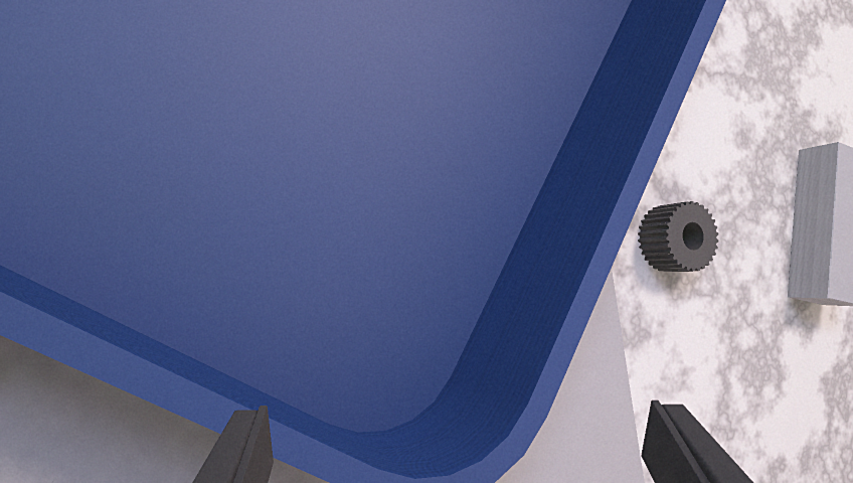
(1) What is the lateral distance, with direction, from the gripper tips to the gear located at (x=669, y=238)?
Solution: Right by 3.9 inches.
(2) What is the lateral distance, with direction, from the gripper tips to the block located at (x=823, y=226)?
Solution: Right by 7.4 inches.
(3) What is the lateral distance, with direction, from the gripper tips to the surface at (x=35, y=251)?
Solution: Left by 4.5 inches.
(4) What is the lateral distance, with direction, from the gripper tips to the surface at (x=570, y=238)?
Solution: Right by 1.8 inches.
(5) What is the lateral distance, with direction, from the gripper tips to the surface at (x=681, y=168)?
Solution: Right by 4.6 inches.
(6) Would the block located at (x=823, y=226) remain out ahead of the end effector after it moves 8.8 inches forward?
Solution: No.
